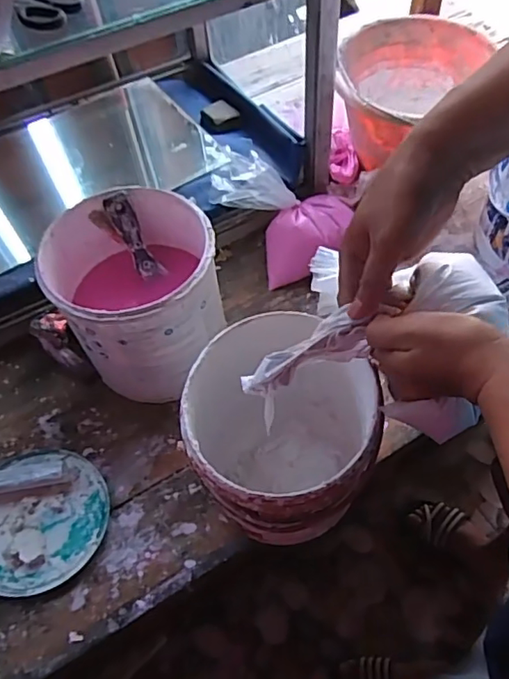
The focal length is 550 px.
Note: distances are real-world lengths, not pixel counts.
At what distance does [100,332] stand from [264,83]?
69.8 centimetres

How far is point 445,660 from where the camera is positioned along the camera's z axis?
112.0cm

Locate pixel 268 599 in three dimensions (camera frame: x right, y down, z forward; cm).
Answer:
(3.4, 59.6, 121.1)

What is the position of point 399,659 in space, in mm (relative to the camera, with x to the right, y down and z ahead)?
(318, 702, 1129)

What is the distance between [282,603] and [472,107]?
1126 mm

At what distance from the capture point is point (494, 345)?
34.6 centimetres

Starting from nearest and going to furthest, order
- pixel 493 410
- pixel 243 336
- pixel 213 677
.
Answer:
pixel 493 410 < pixel 243 336 < pixel 213 677

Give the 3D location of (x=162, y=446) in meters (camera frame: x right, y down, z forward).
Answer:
(-0.108, 0.133, 0.667)

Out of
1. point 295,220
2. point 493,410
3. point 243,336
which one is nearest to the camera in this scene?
point 493,410

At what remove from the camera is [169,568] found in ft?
1.933

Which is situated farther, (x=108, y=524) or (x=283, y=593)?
(x=283, y=593)

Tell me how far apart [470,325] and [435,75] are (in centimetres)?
69.4

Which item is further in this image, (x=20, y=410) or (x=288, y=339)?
(x=20, y=410)

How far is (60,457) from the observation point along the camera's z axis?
0.659 meters

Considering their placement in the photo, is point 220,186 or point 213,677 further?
point 213,677

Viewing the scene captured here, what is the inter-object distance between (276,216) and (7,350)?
1.352 feet

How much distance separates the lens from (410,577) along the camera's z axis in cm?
119.4

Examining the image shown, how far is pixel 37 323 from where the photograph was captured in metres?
0.729

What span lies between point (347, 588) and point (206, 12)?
3.642ft

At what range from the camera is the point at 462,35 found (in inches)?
33.66

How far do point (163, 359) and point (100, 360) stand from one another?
7.1cm

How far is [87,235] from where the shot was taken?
2.193 feet

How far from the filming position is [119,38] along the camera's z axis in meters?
0.595
